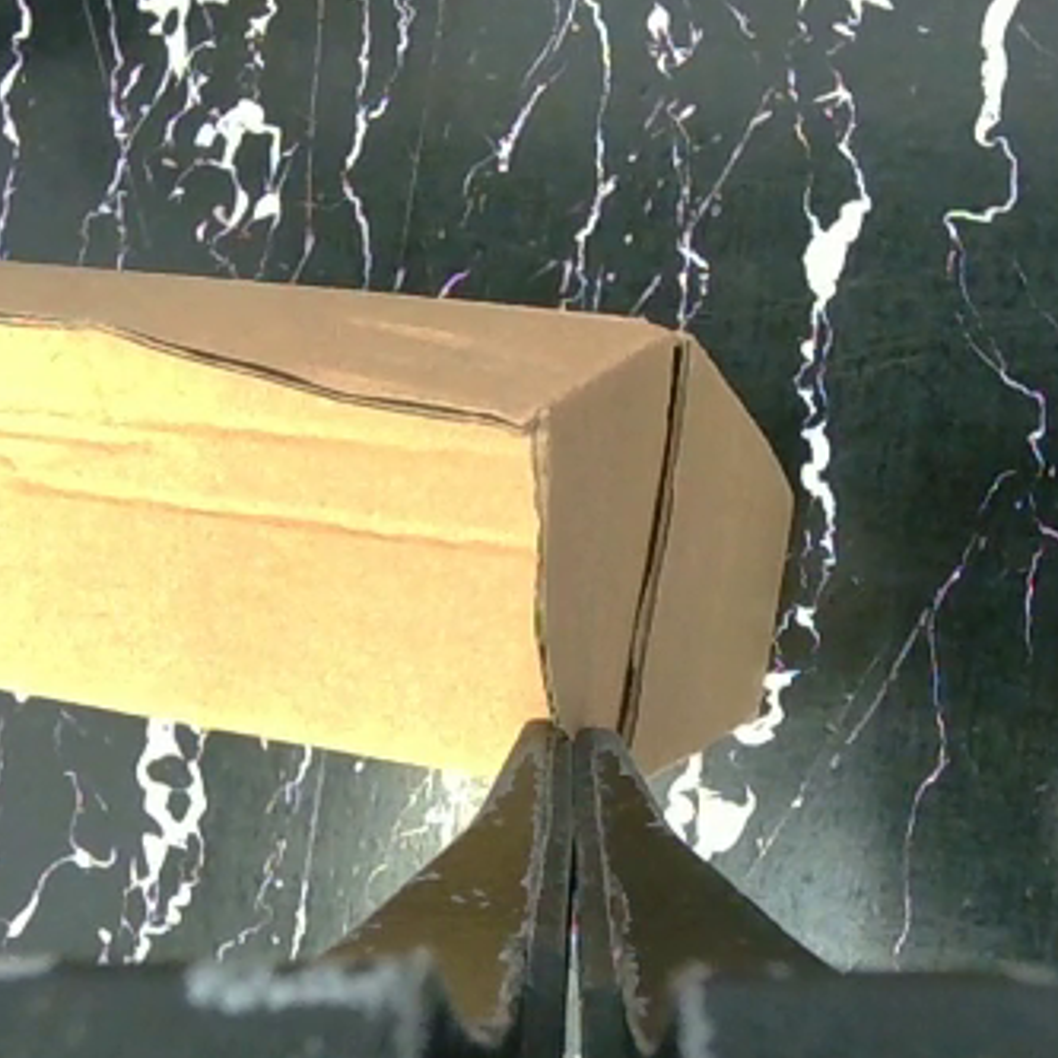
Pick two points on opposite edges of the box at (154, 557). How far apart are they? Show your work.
Actual size ≈ 6.8 cm
Opposite edges: (139, 712), (182, 278)
Size in the image = sqrt((182 - 139)^2 + (712 - 278)^2) = 436 px
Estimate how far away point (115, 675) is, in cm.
18.2
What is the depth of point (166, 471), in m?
0.176
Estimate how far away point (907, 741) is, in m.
0.323
